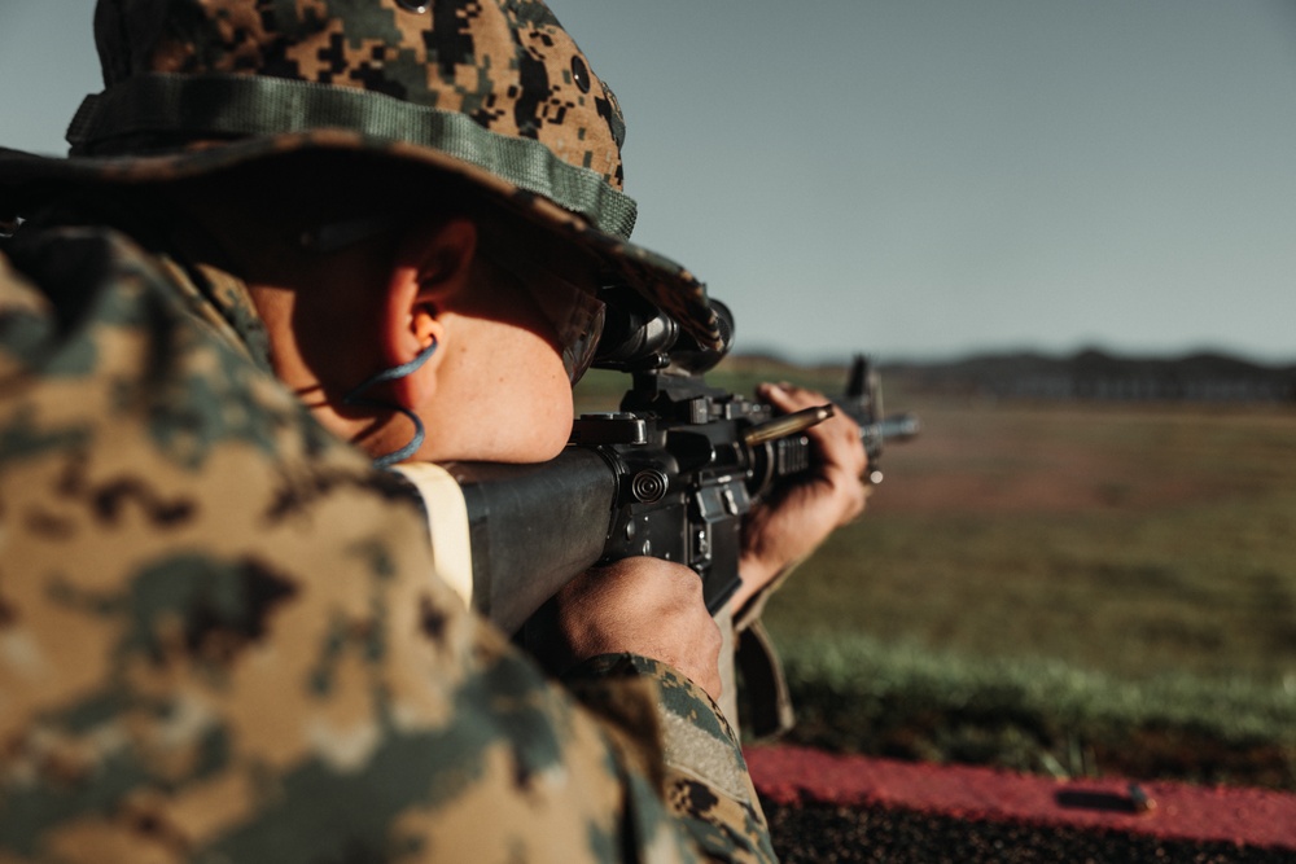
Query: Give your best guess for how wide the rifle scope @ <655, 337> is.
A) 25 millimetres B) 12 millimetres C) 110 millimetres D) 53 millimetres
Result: D
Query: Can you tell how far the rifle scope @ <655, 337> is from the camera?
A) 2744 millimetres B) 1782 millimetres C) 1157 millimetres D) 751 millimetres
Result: C
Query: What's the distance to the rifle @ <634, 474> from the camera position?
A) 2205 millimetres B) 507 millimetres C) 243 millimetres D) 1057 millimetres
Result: D
